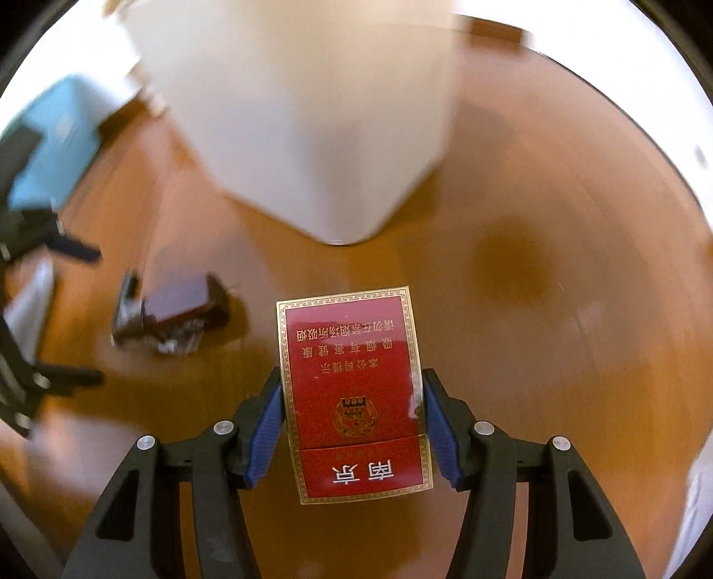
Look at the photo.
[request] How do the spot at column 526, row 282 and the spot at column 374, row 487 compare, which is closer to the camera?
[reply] spot at column 374, row 487
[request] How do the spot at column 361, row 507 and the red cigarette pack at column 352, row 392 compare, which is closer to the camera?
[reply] red cigarette pack at column 352, row 392
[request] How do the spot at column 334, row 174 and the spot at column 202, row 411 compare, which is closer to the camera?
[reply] spot at column 334, row 174
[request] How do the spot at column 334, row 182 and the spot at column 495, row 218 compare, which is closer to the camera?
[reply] spot at column 334, row 182
